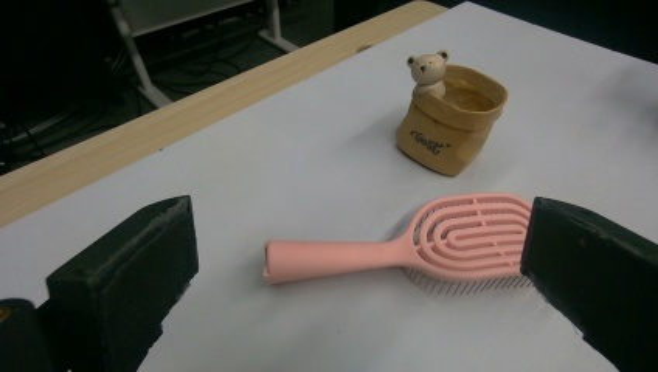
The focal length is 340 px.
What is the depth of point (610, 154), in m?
0.352
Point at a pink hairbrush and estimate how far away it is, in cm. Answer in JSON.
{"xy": [460, 244], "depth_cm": 23.7}
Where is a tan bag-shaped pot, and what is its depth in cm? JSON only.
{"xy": [444, 129], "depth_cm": 28.7}
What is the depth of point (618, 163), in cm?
34.3
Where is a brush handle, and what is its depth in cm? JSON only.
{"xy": [298, 259], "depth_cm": 22.7}
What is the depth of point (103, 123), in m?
1.408
